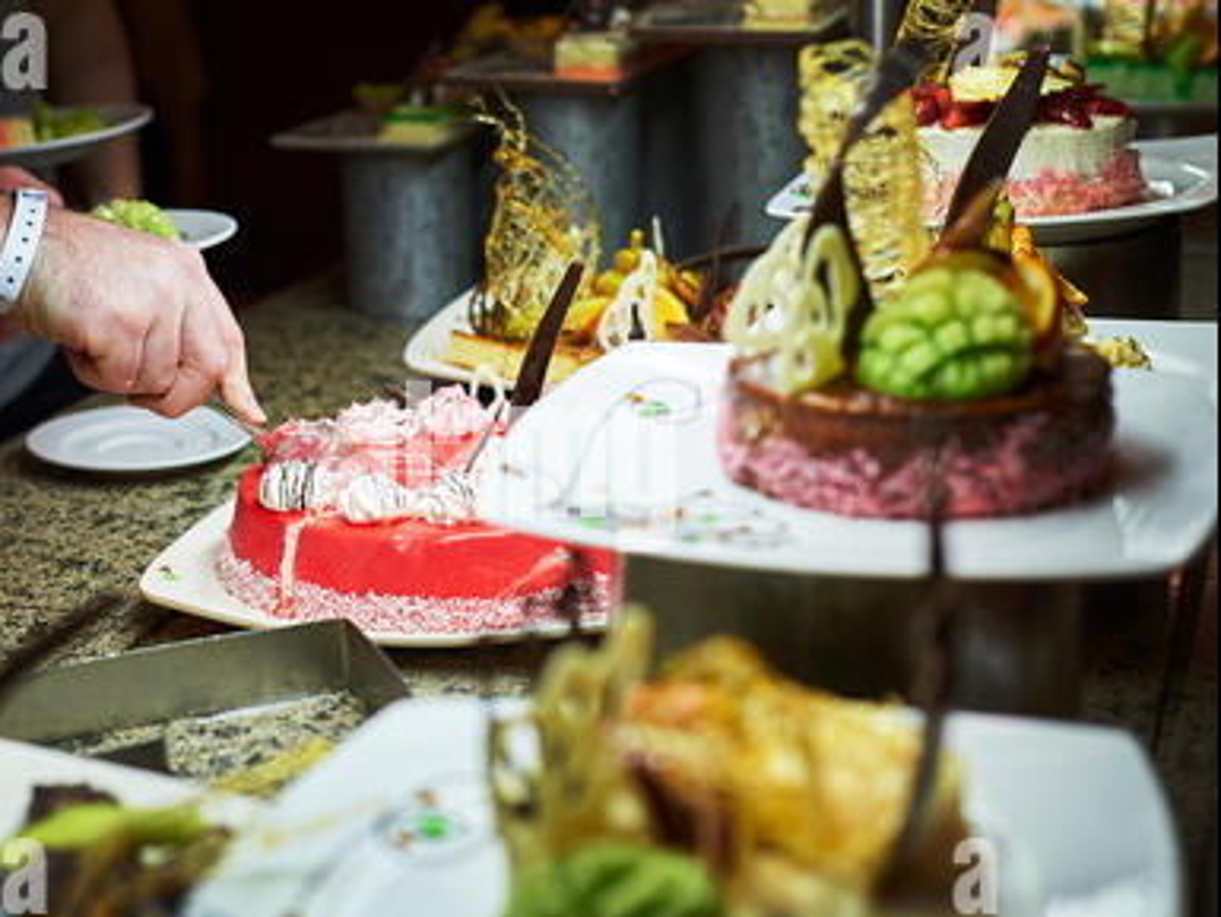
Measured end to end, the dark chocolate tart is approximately 0.20 m.
